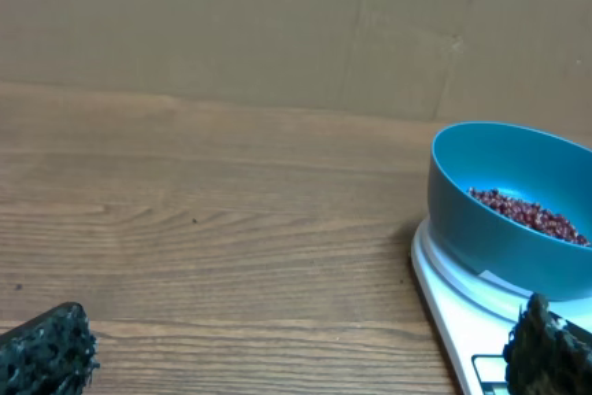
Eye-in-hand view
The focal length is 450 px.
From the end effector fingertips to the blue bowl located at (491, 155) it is 13.5 inches.
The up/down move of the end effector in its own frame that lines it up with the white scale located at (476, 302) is 5.6 inches down.
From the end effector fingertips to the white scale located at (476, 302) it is 9.6 inches.
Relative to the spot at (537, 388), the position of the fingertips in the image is higher.
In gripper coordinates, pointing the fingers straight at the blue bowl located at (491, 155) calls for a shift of 6.3 inches right and 3.5 inches down.
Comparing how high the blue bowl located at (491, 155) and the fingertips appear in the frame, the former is higher.
